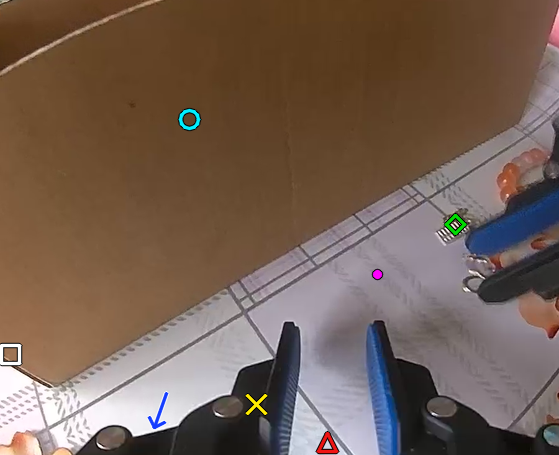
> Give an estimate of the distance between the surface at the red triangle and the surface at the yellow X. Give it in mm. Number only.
48
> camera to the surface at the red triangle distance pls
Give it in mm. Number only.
110
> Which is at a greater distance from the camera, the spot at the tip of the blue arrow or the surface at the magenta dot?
surface at the magenta dot
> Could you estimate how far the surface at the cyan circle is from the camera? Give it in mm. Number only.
89
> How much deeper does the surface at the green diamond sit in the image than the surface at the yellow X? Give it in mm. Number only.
80
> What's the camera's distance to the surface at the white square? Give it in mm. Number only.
102
